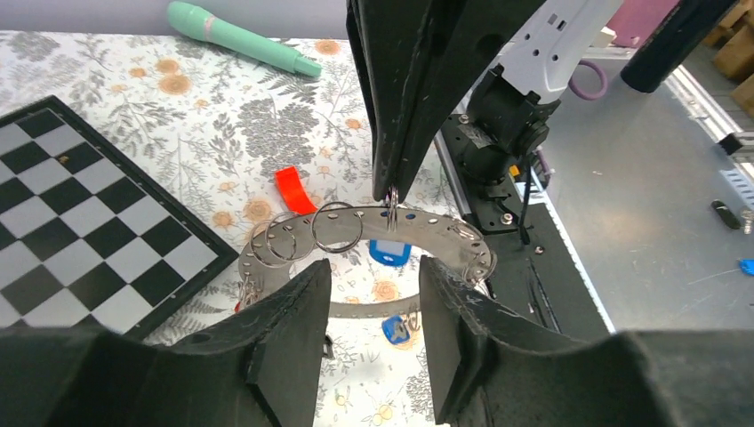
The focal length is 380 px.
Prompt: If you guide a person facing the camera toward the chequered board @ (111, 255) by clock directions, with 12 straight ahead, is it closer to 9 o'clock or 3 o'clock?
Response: 3 o'clock

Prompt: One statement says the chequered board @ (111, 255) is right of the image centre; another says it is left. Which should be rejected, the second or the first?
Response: the first

